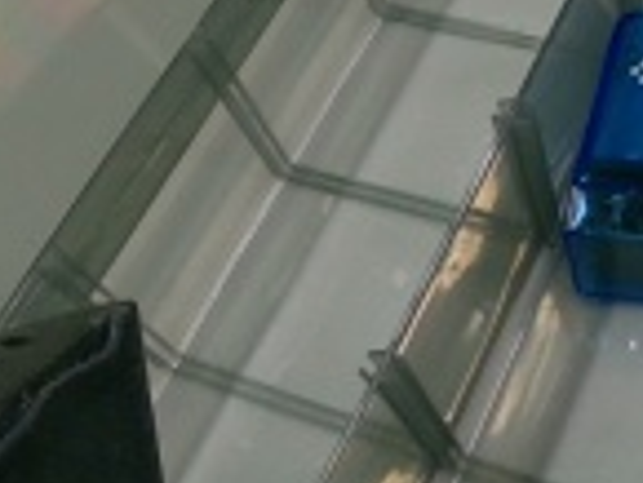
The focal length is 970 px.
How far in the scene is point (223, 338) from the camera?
7.99 inches

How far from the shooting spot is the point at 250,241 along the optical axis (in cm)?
21.3

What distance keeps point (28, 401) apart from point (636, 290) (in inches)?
4.62

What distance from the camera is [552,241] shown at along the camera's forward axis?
184 millimetres

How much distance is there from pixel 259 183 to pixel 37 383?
0.136 meters

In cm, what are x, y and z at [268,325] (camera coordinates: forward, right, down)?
(20.1, -1.0, 1.7)

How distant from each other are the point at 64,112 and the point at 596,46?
0.135 meters

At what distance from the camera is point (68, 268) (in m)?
0.177

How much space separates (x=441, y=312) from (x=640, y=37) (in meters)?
0.070

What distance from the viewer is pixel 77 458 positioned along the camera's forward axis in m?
0.084

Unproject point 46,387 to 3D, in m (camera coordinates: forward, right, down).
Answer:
(0.083, -0.021, 0.012)

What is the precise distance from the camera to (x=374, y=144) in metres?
0.217

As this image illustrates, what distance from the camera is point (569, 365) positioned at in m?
0.172

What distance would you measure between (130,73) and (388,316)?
0.102 m

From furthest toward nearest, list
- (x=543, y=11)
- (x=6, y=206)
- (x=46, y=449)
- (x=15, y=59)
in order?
(x=15, y=59)
(x=6, y=206)
(x=543, y=11)
(x=46, y=449)

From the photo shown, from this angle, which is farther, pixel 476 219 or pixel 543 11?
pixel 543 11

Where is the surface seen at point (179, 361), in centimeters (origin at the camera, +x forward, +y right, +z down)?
(20.3, -2.7, 2.4)

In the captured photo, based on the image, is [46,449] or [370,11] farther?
[370,11]

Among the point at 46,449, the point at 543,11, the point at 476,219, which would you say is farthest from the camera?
the point at 543,11

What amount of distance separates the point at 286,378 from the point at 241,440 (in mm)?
14

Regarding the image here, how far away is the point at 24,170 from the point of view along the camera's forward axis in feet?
0.824

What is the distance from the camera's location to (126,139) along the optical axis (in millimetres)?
183

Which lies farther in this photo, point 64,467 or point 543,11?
point 543,11
